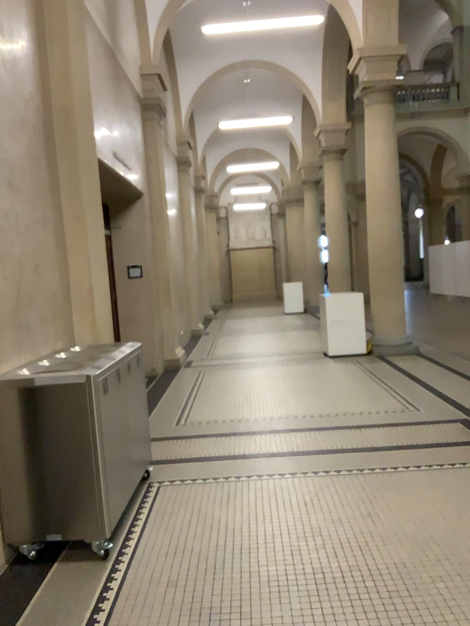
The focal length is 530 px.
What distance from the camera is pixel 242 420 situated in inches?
194

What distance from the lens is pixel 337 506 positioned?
319 centimetres

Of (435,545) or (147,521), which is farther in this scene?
(147,521)

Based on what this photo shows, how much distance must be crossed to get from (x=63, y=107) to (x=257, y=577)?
361 centimetres

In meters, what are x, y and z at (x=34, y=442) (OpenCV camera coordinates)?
(-1.07, 0.70, 2.78)

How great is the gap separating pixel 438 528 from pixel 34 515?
2183mm

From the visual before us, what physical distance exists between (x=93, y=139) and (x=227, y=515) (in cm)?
324

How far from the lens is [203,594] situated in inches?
96.5

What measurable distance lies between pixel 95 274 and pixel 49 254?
651 mm

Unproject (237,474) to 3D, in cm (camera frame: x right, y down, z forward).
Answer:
(1, 118, 379)

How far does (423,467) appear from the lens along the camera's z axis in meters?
3.69

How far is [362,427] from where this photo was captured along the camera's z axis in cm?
449

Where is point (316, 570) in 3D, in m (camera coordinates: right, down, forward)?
(0.39, 1.26, 2.56)

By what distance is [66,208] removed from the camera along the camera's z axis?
4.09 meters

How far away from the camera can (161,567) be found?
2678mm

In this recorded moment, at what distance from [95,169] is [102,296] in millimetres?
1107

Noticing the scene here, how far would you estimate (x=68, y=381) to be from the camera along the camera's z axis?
271cm

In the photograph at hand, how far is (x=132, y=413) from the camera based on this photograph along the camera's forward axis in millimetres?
3459

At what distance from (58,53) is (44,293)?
6.38ft
